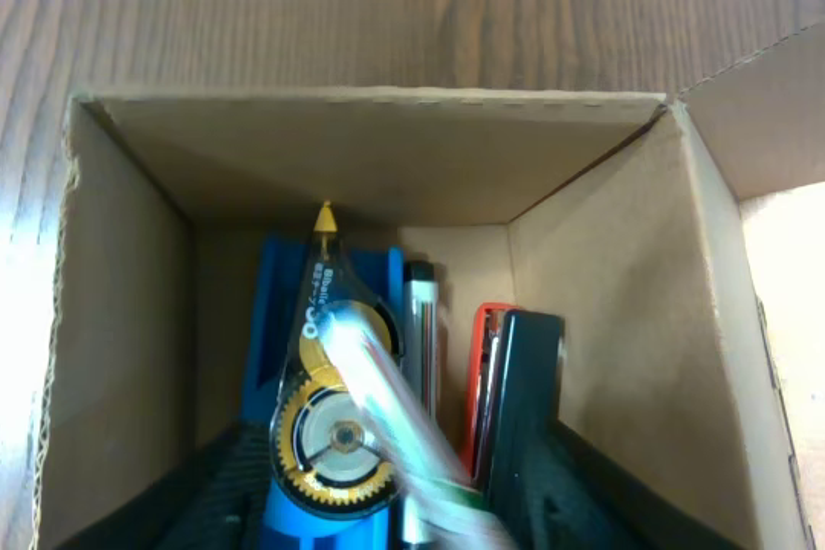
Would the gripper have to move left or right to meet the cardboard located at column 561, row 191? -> Right.
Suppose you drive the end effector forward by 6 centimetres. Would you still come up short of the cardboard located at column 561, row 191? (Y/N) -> Y.
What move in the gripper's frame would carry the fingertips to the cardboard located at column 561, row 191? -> Right: 5.9 centimetres, up: 2.4 centimetres and forward: 10.0 centimetres.
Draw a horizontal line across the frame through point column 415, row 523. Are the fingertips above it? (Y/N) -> Y.
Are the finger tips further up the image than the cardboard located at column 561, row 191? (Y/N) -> N.
